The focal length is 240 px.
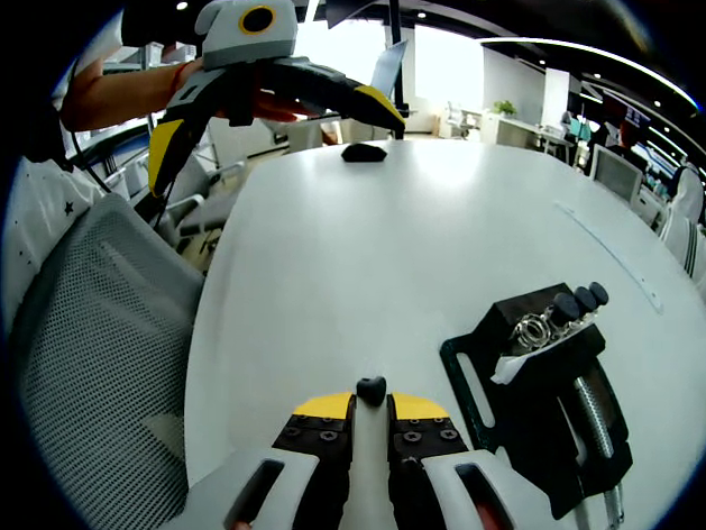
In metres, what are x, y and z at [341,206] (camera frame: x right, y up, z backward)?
(-0.016, 0.081, -0.322)

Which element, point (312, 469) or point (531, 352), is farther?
point (531, 352)

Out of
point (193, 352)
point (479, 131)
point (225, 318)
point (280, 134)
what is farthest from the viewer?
point (479, 131)

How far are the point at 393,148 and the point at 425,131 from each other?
4620mm

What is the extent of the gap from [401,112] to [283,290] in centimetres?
77.8

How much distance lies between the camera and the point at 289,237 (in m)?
0.274

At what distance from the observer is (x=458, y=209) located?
0.300m

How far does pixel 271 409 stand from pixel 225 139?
4437 mm

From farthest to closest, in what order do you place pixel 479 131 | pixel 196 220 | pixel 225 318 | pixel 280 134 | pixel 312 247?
1. pixel 479 131
2. pixel 280 134
3. pixel 196 220
4. pixel 312 247
5. pixel 225 318

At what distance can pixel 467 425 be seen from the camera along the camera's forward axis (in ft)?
0.353

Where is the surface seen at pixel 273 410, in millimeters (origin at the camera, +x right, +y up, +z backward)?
(-53, -92, -127)

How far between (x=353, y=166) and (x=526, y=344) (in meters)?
0.439

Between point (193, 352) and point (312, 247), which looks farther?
point (312, 247)

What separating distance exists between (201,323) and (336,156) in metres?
0.465

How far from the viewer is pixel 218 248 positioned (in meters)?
0.275

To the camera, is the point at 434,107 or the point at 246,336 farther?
the point at 434,107

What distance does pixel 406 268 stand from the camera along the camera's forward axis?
0.217m

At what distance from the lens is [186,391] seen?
13.4cm

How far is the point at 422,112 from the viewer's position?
12.811ft

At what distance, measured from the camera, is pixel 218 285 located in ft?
0.728

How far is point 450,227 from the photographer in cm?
26.6

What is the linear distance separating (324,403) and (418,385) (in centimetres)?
6.9

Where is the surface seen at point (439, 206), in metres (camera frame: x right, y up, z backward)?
(0.118, 0.083, -0.307)
